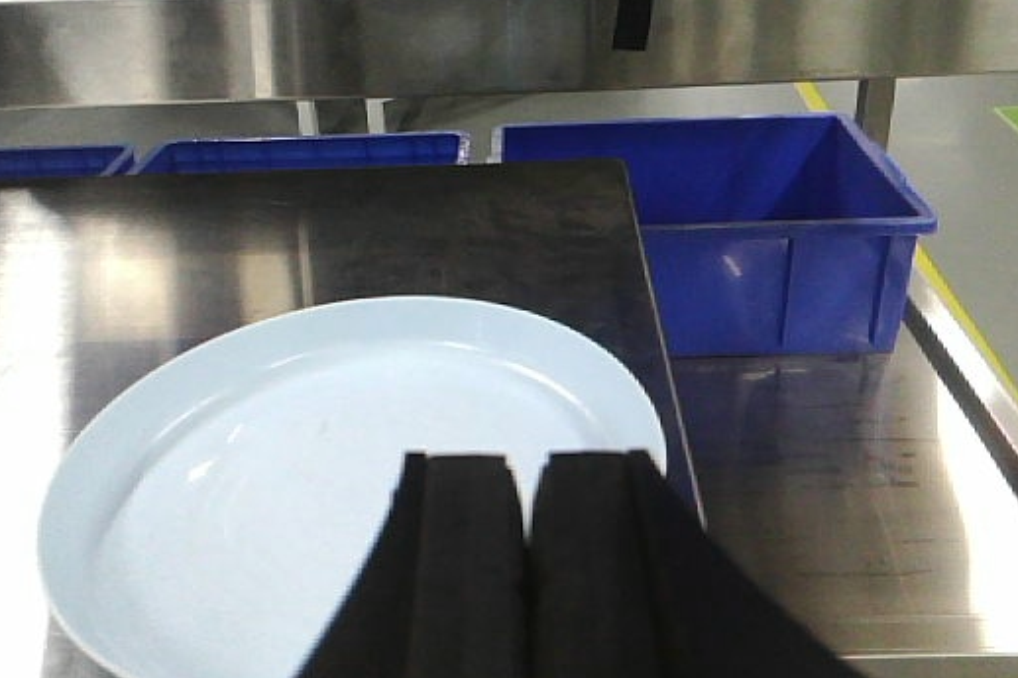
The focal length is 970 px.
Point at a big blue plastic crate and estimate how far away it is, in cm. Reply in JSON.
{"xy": [812, 262], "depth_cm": 102.6}
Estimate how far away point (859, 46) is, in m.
0.506
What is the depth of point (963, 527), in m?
0.879
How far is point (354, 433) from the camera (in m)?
0.346
